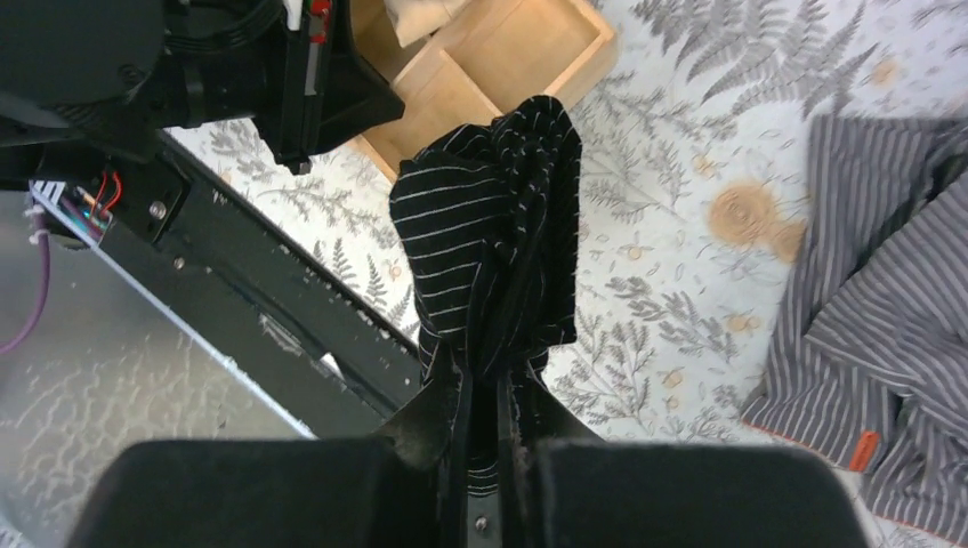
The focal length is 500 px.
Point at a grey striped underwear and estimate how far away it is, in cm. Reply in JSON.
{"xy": [862, 396], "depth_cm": 32.8}
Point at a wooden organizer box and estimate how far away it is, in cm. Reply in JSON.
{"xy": [522, 48], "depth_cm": 34.8}
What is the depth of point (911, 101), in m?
0.317
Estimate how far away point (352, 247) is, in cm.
41.1
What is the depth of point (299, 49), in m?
0.216
